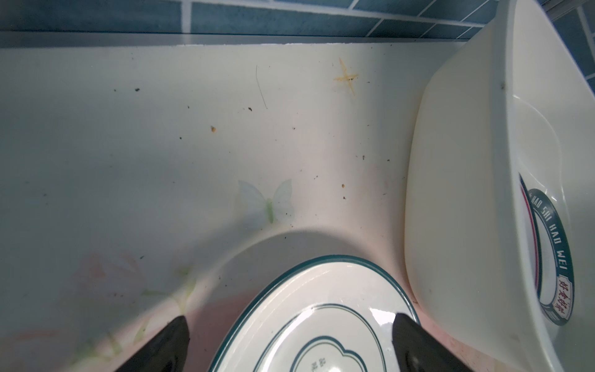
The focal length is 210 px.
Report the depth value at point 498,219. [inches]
Maybe 4.3 in.

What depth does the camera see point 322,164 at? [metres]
0.176 m or so.

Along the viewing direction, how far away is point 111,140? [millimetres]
About 118 mm.

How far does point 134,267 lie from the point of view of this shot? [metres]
Close to 0.112 m.

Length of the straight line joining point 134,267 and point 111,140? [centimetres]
6.8 cm or so.

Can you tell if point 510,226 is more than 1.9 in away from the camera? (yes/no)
Yes.

